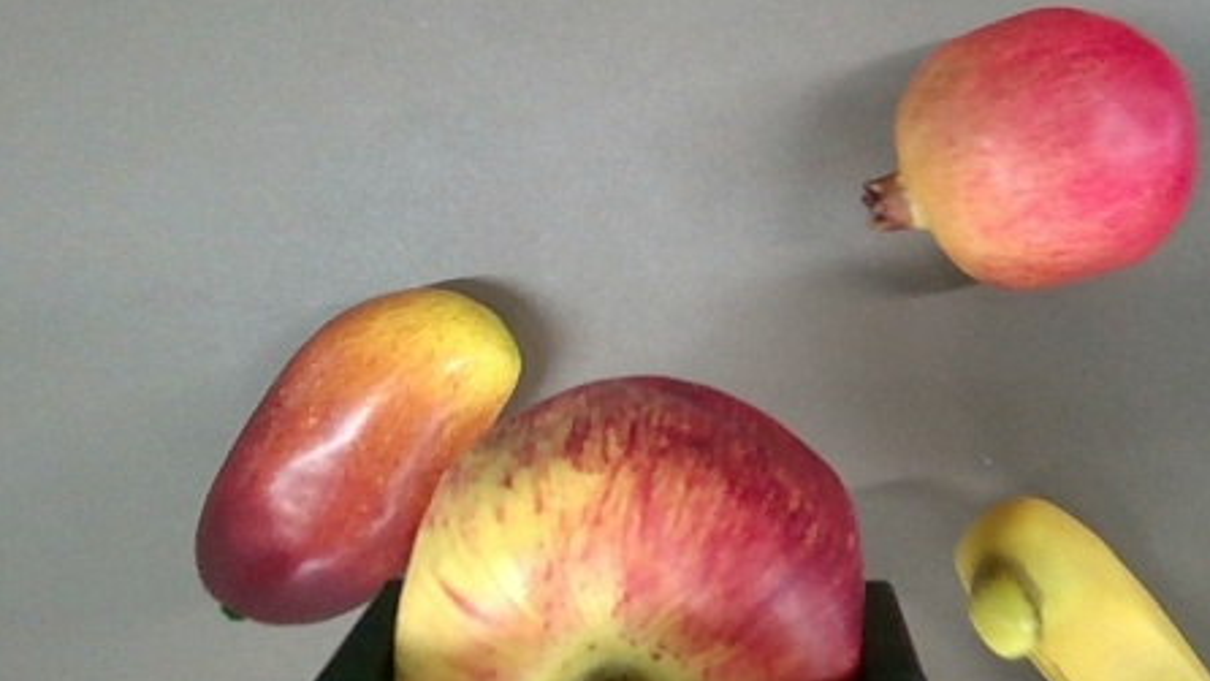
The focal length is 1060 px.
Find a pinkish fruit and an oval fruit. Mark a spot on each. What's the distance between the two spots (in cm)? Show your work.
Pinkish fruit: pixel (1045, 142), depth ≈ 25.1 cm
Oval fruit: pixel (345, 454), depth ≈ 29.4 cm
Difference in the image plane ≈ 20.0 cm
Depth difference = 29.4 − 25.1 = 4.3 cm
Straight-line distance = √(difference in the image plane² + depth difference²) = √(20.0² + 4.3²) = 20.5 cm
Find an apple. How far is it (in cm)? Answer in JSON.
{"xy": [630, 647], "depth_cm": 12.7}
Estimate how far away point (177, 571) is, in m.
0.362
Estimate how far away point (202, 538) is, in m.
0.311
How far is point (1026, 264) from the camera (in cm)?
26.6
